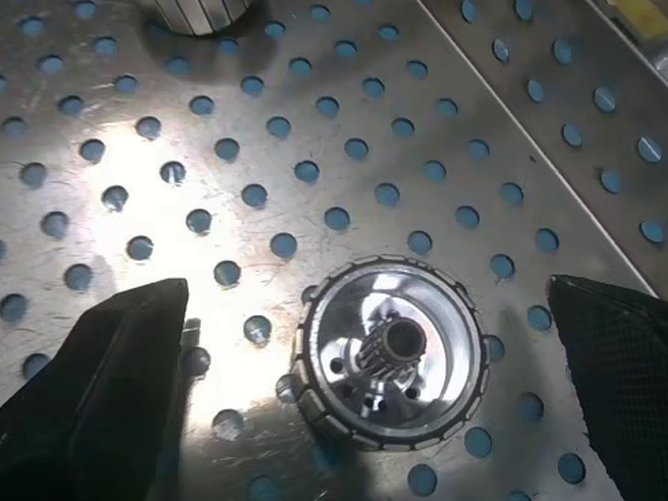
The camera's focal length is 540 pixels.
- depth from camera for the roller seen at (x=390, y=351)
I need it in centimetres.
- Its depth is about 9.8 centimetres.
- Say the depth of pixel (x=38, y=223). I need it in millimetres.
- That's 117 millimetres.
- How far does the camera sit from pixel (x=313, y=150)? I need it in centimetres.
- Close to 13.0 centimetres.
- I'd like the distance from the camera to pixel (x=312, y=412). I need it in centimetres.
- Looks like 10.6 centimetres.
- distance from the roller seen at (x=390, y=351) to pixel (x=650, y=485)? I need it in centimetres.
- Roughly 4.3 centimetres in a straight line.
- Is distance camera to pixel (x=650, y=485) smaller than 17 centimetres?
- Yes.
